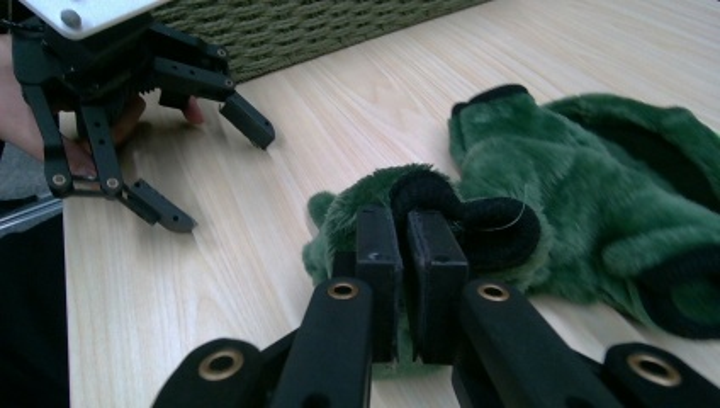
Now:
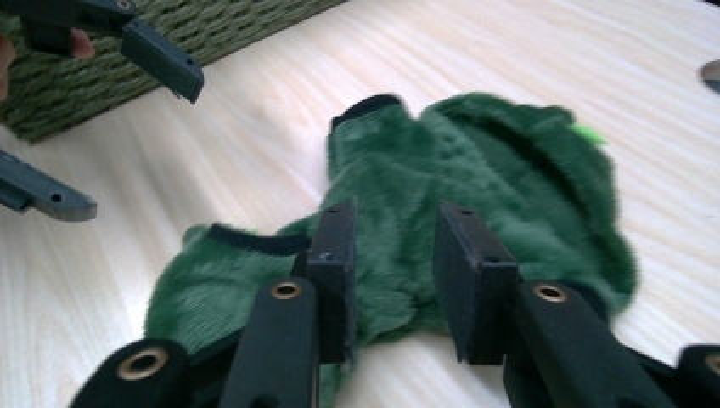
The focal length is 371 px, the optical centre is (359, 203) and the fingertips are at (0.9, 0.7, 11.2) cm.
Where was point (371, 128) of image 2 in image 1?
[501, 112]
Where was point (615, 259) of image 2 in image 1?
out of view
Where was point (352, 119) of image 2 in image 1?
[480, 104]
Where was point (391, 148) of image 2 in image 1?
[523, 131]
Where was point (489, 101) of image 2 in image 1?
[608, 100]
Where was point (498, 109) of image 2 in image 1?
[618, 108]
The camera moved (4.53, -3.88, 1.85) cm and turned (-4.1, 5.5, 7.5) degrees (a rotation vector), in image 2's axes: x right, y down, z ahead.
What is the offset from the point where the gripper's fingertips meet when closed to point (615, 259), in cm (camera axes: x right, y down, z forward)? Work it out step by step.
In image 1: out of view, so can't triangulate
Depth ≈ 18.3 cm
Right of the camera ≈ 12.8 cm
Down from the camera ≈ 2.8 cm
Offset = (right, down, depth) - fingertips = (12.8, 2.8, 18.3) - (0.9, 0.7, 11.2) = (11.9, 2.1, 7.1) cm
If I closed now, would that point be between the fingertips? no
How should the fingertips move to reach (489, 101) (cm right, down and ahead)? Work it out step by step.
In image 1: (608, 100)
Lens distortion: small
With the camera's turn undone = (608, 100) rotated by (4.1, -5.5, -7.5) degrees = (548, 49)
Parallax in x = 548 - 489 = 59 px
Pixels from centre = 548 - 359 = 189 px
Depth = (focal length × move right - pixels from centre × move ahead) / parallax = (371 × 4.53 - 189 × 1.85) / 59 = (1680.63 - 349.65) / 59 = 1330.98 / 59 = 22.6 cm
Right of the camera ≈ 8.0 cm
Down from the camera ≈ -6.3 cm
Offset = (right, down, depth) - fingertips = (8.0, -6.3, 22.6) - (0.9, 0.7, 11.2) = (7.1, -7.0, 11.4) cm
If I closed now, would that point be between the fingertips? no
